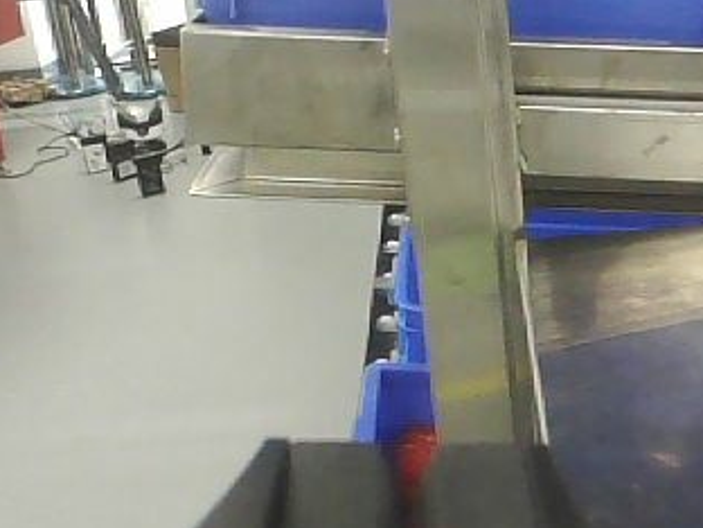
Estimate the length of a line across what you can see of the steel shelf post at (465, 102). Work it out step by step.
Real size: about 6.4 cm
Edge pixels: (396, 108), (515, 99)
Size in the image = sqrt((515 - 396)^2 + (108 - 99)^2) = 119 px
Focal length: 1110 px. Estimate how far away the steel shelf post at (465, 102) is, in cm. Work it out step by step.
Distance from the camera = focal length * real size / size in the image = 1110 * 6.4 / 119 = 59.7 cm
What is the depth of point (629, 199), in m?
0.628
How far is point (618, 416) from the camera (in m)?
0.428
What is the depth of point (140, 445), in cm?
201.8
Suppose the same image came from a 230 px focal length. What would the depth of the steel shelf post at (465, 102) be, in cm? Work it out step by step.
Distance from the camera = focal length * real size / size in the image = 230 * 6.4 / 119 = 12.4 cm
